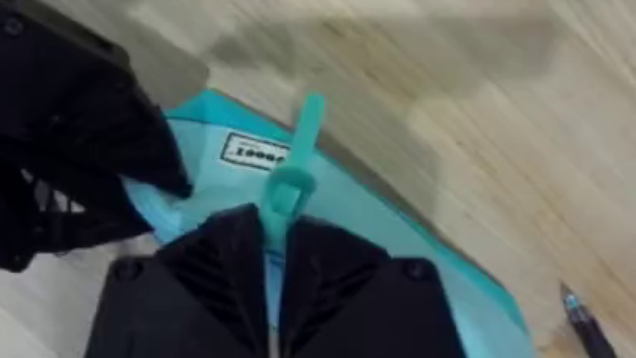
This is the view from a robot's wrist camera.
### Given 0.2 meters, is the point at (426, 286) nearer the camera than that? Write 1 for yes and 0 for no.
1

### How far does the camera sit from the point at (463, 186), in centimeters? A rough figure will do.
31 centimeters

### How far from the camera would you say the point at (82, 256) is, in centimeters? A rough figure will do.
31 centimeters

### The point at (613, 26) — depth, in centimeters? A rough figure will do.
30 centimeters

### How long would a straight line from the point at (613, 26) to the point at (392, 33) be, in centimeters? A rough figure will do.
11 centimeters

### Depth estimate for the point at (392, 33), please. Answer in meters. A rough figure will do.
0.30 meters

